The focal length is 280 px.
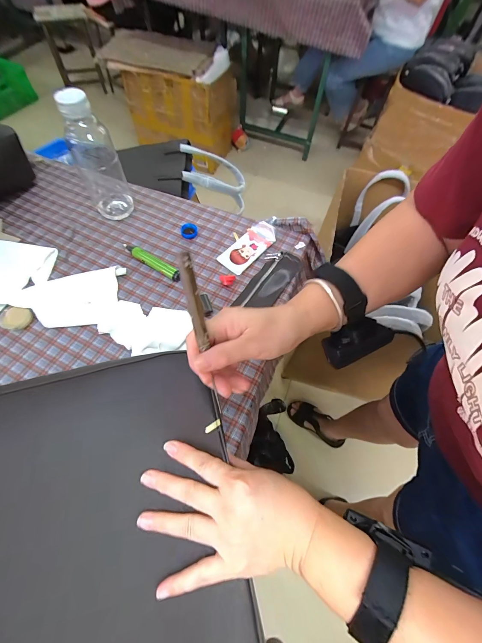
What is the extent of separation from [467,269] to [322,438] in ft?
3.183

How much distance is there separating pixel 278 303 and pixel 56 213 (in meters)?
0.456

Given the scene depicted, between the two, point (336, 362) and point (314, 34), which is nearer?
point (336, 362)

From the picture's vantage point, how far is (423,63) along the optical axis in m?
1.210

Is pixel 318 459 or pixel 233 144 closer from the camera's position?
pixel 318 459

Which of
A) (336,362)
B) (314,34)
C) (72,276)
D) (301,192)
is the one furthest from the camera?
(301,192)

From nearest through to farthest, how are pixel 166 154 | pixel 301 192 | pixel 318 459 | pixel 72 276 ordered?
pixel 72 276 < pixel 166 154 < pixel 318 459 < pixel 301 192

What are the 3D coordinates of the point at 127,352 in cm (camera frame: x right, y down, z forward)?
(-16.3, 4.4, 39.5)

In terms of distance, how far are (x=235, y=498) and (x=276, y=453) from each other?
78.9 centimetres

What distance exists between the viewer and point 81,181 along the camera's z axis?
0.564 meters

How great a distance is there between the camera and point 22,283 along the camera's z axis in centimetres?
43.9

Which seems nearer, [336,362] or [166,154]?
[336,362]

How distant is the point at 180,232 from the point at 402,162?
131.0cm

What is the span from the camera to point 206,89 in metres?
1.450

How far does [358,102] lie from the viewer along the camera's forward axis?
1.854 meters

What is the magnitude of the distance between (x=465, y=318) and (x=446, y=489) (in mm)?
267

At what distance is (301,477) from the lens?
3.257 ft

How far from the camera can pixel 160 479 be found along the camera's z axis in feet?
0.830

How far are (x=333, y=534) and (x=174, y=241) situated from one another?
466 mm

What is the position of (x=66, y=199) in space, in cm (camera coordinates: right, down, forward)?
(-34.7, -24.2, 54.7)

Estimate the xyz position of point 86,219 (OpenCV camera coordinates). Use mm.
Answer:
(-293, -193, 522)

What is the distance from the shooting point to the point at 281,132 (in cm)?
195.5

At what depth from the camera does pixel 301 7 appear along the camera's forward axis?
52.73 inches
